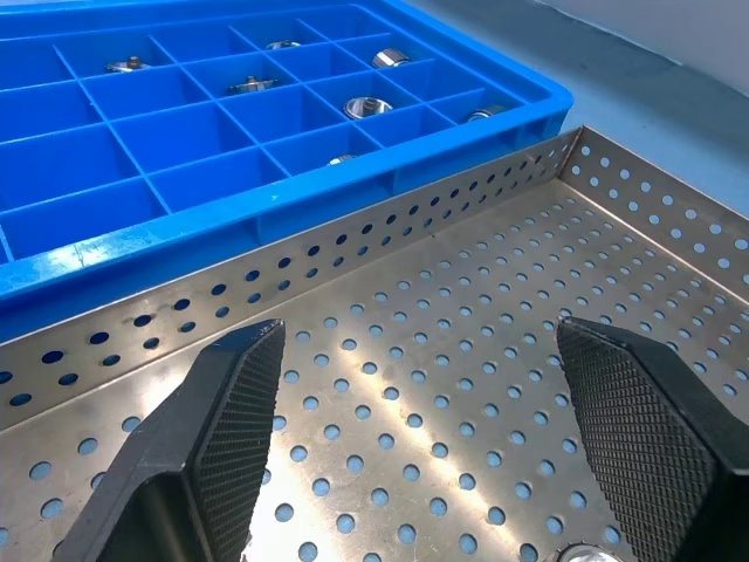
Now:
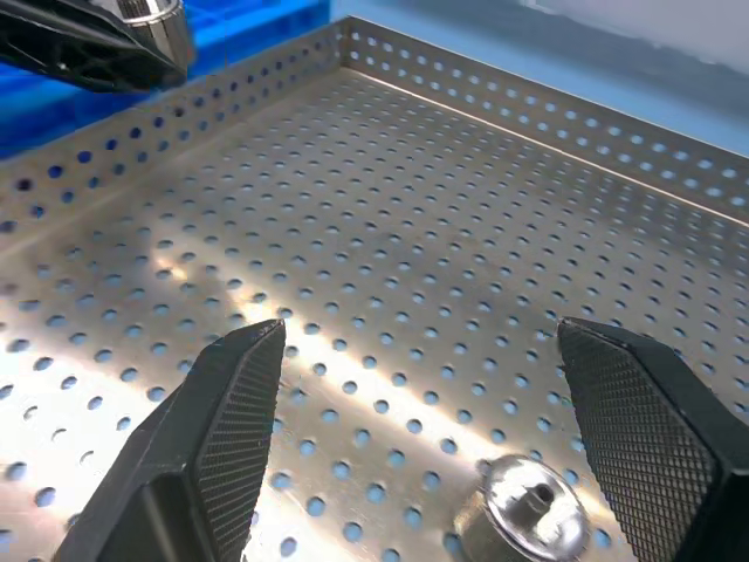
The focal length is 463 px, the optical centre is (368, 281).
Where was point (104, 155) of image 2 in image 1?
[277, 272]
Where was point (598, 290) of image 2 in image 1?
out of view
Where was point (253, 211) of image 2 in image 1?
[425, 375]
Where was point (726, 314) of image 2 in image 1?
out of view
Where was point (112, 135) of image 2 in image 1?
[292, 252]
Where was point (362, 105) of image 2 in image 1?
[575, 240]
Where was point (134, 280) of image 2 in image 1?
hidden
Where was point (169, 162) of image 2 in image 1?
[341, 276]
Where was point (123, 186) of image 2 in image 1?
[286, 301]
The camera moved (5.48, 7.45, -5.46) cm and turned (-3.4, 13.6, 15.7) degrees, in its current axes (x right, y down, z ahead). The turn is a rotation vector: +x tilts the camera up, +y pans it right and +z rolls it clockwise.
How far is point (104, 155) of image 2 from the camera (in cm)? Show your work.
Match in image 1: (277, 272)
Lens distortion: small
With the camera's turn undone = (277, 272) rotated by (3.4, -13.6, -15.7) degrees = (153, 286)
Shift in y = 286 - 155 = 131 px
Pixels from centre = 286 - 281 = 5 px
Depth = (focal length · move down - pixels from centre · move ahead) / shift = (463 · 7.45 - 5 · (-5.46)) / 131 = (3449.35 - (-27.3)) / 131 = 3476.65 / 131 = 26.5 cm
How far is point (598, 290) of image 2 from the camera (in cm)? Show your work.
Match in image 1: out of view, so can't triangulate
Depth by eye ≈ 27.6 cm
